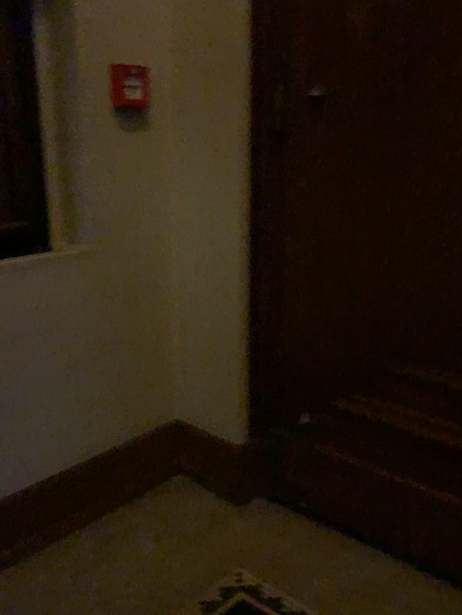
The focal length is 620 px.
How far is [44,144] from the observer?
1.88 metres

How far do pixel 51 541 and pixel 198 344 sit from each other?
2.76 feet

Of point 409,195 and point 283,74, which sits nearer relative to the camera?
point 409,195

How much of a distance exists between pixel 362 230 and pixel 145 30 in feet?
3.26

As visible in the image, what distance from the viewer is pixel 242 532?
2.16 meters

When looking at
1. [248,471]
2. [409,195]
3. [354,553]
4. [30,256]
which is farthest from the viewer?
[248,471]

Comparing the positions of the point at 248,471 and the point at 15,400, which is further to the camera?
the point at 248,471

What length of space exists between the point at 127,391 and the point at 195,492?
0.47 metres

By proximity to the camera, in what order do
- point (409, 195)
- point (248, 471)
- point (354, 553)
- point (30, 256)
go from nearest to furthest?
1. point (409, 195)
2. point (30, 256)
3. point (354, 553)
4. point (248, 471)

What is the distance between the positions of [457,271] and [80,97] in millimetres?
1280

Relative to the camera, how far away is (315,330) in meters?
2.09

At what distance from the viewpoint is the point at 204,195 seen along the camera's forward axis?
86.9 inches

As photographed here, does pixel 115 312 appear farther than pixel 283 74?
Yes

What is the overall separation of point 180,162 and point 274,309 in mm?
633

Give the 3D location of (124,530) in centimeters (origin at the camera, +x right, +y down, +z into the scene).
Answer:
(-37, 77, 217)

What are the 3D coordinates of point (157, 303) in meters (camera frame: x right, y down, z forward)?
(-0.28, -0.01, 2.34)

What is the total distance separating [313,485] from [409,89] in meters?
1.35

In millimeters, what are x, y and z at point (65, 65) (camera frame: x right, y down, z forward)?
(-529, -775, 1957)

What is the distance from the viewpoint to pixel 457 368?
1.79 m

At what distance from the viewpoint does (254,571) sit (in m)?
1.98

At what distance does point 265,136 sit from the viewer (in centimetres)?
204

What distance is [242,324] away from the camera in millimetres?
2218

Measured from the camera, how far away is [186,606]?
183cm
